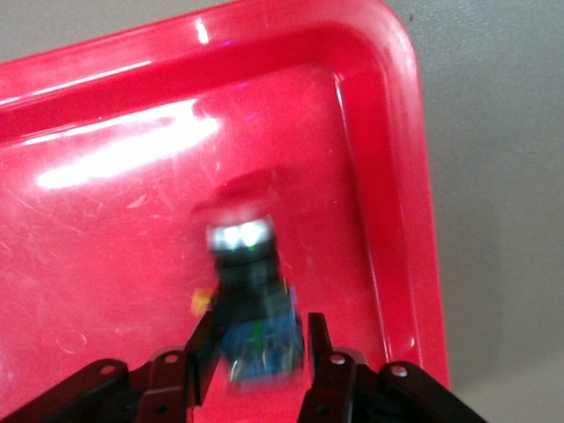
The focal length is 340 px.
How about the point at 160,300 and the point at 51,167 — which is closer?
the point at 51,167

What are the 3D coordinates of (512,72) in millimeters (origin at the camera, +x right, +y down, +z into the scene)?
(107, -67, 159)

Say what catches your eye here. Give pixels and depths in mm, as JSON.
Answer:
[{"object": "red button", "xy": [249, 299], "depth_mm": 145}]

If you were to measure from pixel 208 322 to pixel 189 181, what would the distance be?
66 mm

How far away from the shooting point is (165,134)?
6.13 inches

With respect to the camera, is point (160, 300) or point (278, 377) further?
point (160, 300)

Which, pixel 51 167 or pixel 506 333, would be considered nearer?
pixel 51 167

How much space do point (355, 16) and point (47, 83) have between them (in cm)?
10.9

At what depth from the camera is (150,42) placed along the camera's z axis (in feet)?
0.377

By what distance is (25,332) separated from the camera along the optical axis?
0.607 ft

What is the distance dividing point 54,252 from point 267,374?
0.402 feet

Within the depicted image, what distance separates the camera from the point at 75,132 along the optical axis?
6.02 inches

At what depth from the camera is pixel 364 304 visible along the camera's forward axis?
0.633ft

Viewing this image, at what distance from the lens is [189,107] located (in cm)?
15.3

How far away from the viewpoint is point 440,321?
165mm

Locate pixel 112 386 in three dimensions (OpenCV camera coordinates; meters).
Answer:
(-0.053, 0.052, 0.103)

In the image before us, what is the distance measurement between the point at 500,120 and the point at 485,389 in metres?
0.174

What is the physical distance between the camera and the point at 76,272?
17.5 centimetres
